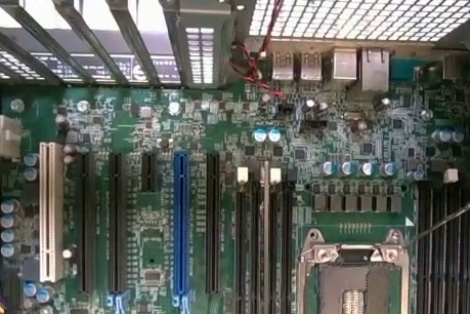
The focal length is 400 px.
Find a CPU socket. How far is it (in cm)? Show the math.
Pixel: (353, 298)
Endpoints: (295, 291), (407, 292)
Span in the image = sqrt((407 - 295)**2 + (292 - 291)**2) = 112 px
Actual span ~ 7.7 cm
Distance = focal length * actual span / span in the image = 400 * 7.7 / 112 = 27.5 cm
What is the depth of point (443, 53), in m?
0.25
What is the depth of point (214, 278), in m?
0.26
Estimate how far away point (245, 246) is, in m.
0.27
